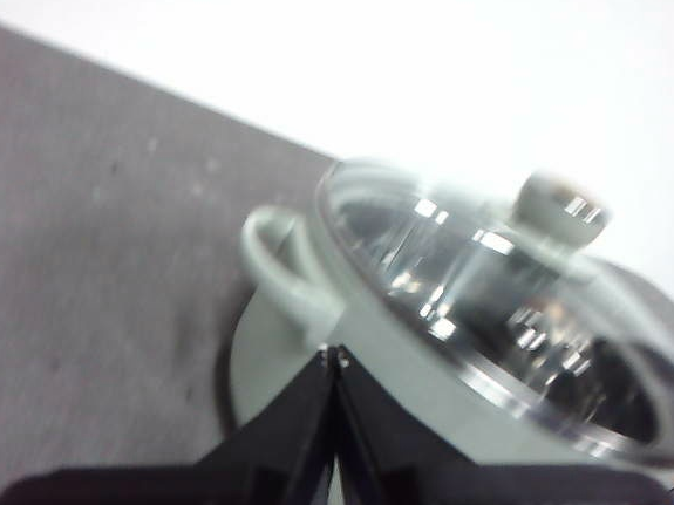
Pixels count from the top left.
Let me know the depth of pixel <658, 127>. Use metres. 0.882 metres
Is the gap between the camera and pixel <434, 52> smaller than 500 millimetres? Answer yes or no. no
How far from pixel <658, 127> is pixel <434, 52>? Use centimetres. 42.0 centimetres
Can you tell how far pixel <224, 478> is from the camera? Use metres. 0.056 metres
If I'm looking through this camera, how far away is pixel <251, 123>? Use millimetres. 761 millimetres
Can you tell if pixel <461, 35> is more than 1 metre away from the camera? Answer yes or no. no
